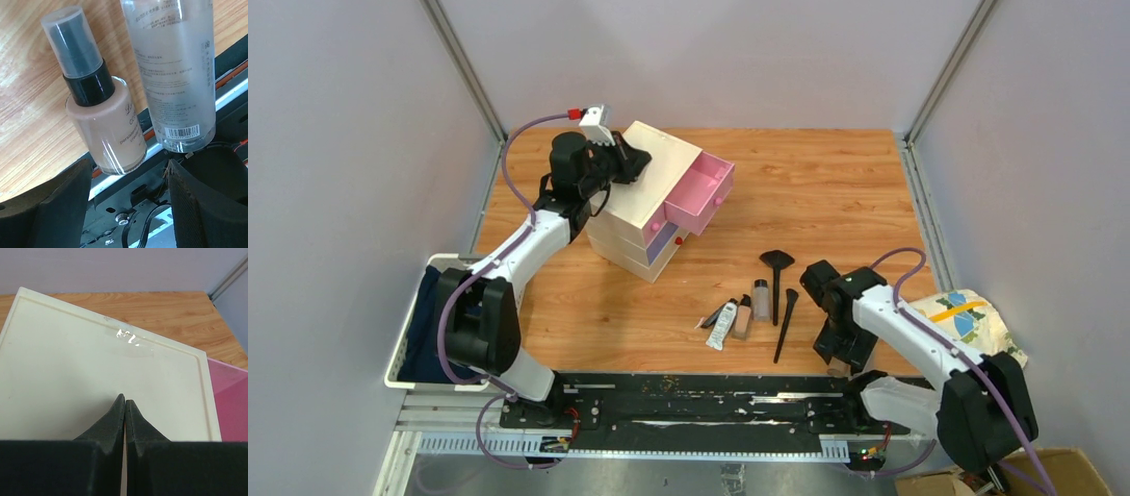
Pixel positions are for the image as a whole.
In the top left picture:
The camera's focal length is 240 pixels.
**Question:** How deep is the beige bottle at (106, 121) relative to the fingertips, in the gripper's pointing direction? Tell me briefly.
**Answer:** About 0.6 cm, forward only.

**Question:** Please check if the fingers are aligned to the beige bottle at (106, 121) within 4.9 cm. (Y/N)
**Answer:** Y

